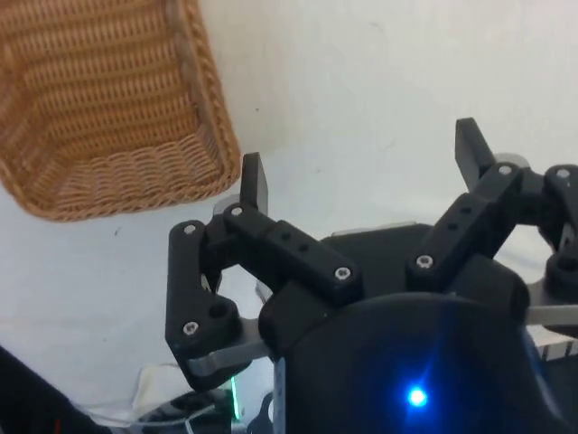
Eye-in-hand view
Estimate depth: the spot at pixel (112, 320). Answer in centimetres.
The spot at pixel (112, 320) sits about 71.3 centimetres away.

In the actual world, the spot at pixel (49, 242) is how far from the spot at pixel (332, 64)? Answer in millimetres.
They're about 355 millimetres apart.

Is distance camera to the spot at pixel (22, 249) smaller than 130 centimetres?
yes

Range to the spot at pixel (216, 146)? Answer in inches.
The spot at pixel (216, 146) sits about 18.3 inches away.

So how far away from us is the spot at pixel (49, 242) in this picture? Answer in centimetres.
Estimated at 59.5 centimetres.

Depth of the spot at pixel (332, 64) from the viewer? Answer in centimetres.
47.8 centimetres from the camera.

